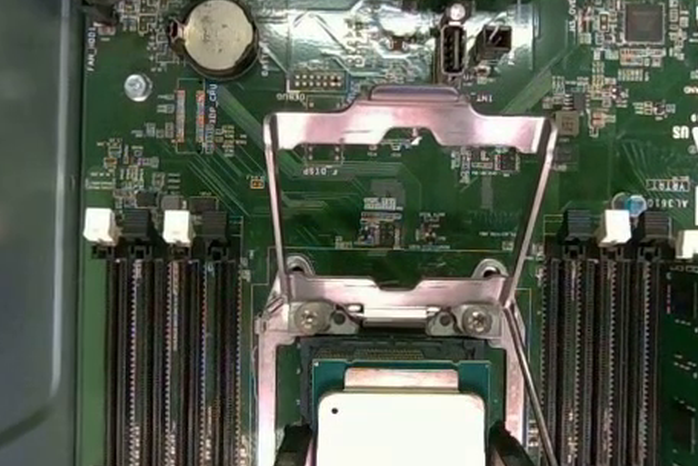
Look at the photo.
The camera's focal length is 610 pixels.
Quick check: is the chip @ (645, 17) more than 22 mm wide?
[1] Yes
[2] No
2

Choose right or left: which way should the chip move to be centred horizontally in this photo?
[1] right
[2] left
2

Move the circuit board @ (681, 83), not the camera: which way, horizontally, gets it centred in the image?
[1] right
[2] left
2

